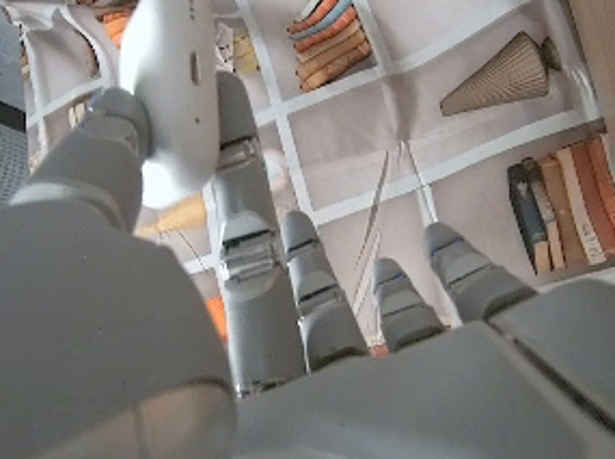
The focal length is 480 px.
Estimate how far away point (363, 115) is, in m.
0.64
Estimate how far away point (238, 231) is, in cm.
13.3
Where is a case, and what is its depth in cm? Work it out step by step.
Pixel: (165, 85)
Opposite edges: (135, 96), (217, 91)
Size in pixels = √((217 − 135)² + (96 − 91)²) = 82 px
Actual size ≈ 2.2 cm
Depth = focal length × actual size / size in pixels = 480 × 2.2 / 82 = 12.9 cm
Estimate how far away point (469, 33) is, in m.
0.60
